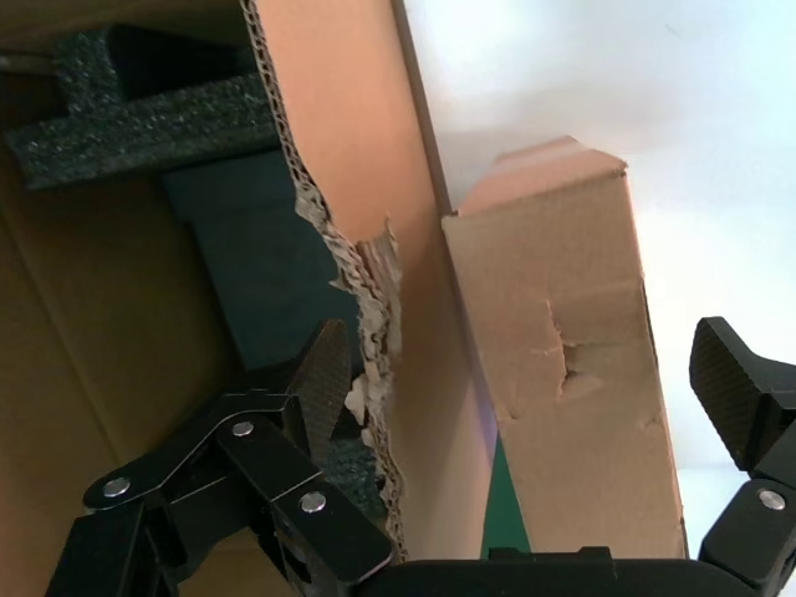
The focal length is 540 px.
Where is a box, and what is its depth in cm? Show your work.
Position in the image: (540, 226)
Edge pixels: (482, 370), (652, 342)
Size in pixels = √((652 - 482)² + (370 - 342)²) = 172 px
Actual size ≈ 5.1 cm
Depth = focal length × actual size / size in pixels = 540 × 5.1 / 172 = 16.0 cm
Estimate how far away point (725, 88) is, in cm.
34.7
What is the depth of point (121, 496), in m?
0.090
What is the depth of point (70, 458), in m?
0.392
